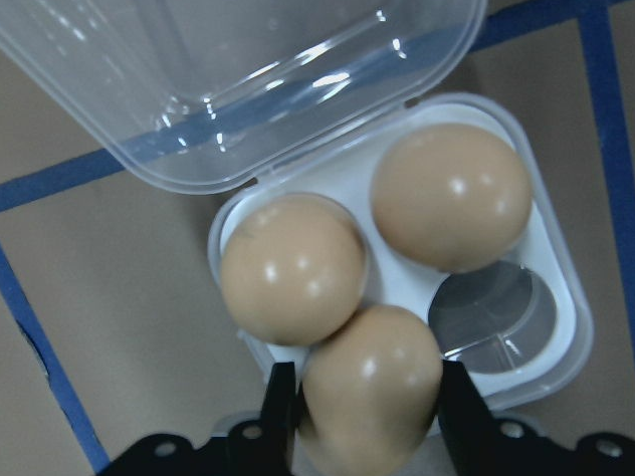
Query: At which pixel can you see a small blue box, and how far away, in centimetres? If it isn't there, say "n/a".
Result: n/a
Query: Seen from the camera, which is farther off, the surface at (346, 353) or the open egg tray at pixel (544, 343)? If it isn't there, say "n/a".
Result: Comparing the surface at (346, 353) with the open egg tray at pixel (544, 343), the object at greater depth is the open egg tray at pixel (544, 343).
Query: Please verify whether the lens is less than 8 centimeters from the surface at (328, 110). Yes or no?
Result: No.
Query: Find the distance between the surface at (468, 230) and the camera.
Result: The distance from the camera to the surface at (468, 230) is 11.4 centimeters.
